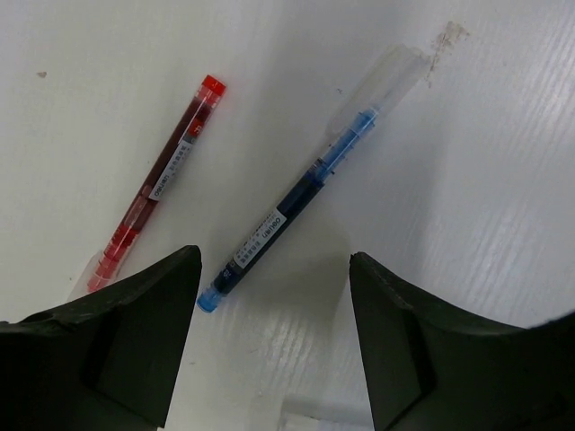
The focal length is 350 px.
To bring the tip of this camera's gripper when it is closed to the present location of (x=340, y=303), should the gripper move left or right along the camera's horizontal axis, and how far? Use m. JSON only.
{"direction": "right", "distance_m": 0.031}

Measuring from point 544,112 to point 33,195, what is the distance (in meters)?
0.229

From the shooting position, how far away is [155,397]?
0.103 m

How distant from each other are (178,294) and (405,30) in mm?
136

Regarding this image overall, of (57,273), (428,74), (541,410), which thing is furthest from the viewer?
(57,273)

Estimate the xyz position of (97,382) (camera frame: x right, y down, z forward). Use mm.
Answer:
(-39, 34, 72)

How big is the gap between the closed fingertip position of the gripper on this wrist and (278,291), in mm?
22

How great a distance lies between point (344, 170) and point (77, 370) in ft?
0.390

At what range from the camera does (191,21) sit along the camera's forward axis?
14.8cm

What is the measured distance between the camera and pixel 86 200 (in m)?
0.164

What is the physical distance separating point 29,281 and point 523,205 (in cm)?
23.2

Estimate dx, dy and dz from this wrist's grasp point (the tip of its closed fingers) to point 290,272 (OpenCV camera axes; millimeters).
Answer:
(7, 8, 12)

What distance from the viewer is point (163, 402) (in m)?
0.111

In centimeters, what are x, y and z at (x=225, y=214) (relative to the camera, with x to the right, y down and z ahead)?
(-2.8, -0.2, 16.0)

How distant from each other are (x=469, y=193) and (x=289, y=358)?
4.35 inches

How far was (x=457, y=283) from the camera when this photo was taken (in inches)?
6.13

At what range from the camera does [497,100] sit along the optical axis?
0.143 meters

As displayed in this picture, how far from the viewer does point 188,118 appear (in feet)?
0.487

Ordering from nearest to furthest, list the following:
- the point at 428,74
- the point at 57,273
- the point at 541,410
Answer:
the point at 541,410 < the point at 428,74 < the point at 57,273

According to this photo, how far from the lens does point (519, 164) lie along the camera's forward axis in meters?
0.146

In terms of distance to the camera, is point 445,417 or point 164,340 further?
point 164,340

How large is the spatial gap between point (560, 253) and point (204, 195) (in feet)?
0.516

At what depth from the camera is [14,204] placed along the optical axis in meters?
0.167

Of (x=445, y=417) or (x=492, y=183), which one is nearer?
(x=445, y=417)

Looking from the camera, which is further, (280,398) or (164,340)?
(280,398)

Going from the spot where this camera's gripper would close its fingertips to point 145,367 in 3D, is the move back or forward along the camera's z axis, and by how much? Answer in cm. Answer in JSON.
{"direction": "back", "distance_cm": 5.3}

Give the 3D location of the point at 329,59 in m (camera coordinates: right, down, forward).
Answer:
(0.017, -0.066, 0.146)
